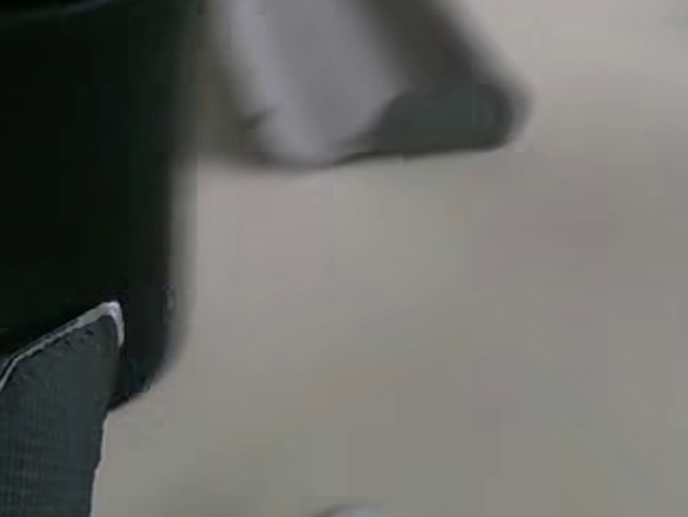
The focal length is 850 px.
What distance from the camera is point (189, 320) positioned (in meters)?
0.224

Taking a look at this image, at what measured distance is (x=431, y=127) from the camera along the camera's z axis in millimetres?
288

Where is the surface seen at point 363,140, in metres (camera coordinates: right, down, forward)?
(0.006, -0.039, 0.285)

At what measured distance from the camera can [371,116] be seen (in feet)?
0.926

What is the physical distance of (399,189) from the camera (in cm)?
27.5

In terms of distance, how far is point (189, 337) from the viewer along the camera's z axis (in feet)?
0.722

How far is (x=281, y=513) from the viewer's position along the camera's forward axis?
0.184 meters

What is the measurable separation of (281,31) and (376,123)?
8.1 centimetres

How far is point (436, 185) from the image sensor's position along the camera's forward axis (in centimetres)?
27.9

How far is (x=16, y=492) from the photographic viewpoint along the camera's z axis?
71 millimetres

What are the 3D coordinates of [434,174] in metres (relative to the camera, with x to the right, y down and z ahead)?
(0.030, -0.028, 0.283)

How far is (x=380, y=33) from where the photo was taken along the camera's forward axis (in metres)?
0.344

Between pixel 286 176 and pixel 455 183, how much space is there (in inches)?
2.21

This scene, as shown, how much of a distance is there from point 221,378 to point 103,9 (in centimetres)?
10.8

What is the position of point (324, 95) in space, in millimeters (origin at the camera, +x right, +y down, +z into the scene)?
(-7, -59, 306)
